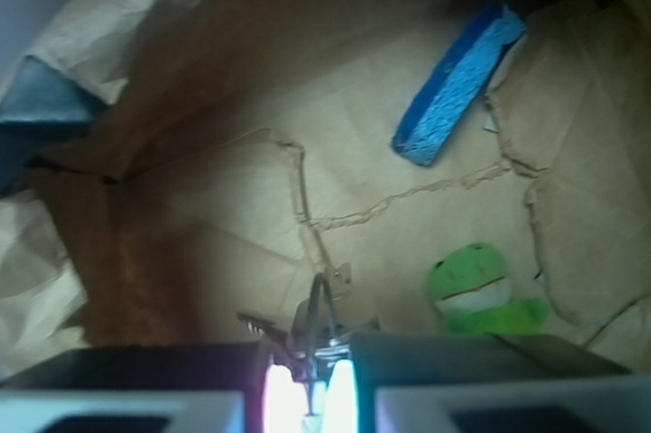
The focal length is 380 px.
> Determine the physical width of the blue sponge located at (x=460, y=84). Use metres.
0.022 metres
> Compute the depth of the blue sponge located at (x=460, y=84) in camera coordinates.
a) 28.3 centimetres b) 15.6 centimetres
b
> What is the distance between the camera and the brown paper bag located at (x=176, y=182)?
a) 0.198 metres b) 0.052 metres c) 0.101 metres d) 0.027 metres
a
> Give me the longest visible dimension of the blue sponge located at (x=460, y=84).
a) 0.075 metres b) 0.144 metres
a
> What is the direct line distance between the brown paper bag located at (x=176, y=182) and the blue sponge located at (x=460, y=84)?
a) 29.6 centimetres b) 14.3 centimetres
b
